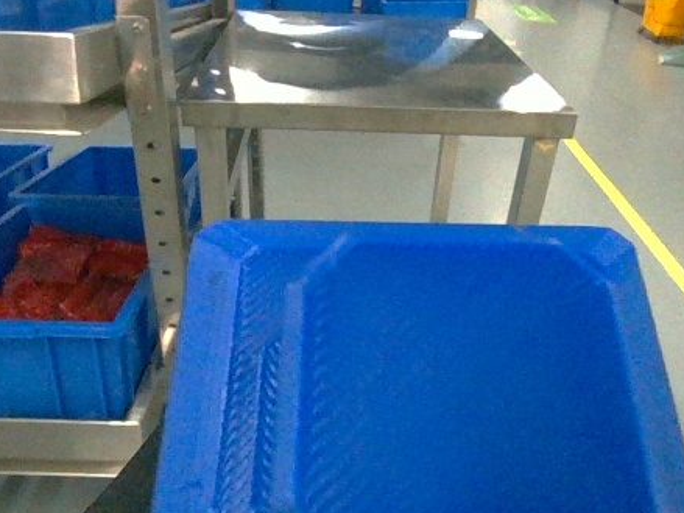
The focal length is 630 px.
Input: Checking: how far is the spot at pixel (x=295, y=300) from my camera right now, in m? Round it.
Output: I'd say 0.08 m.
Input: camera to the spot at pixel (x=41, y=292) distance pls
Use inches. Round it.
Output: Approximately 43 in.
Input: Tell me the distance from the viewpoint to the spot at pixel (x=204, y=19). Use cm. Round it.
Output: Its depth is about 128 cm.
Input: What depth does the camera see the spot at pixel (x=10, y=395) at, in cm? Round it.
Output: I'd estimate 91 cm.
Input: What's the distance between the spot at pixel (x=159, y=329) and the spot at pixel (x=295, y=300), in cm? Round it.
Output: They're about 94 cm apart.
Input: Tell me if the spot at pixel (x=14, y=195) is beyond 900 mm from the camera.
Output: Yes
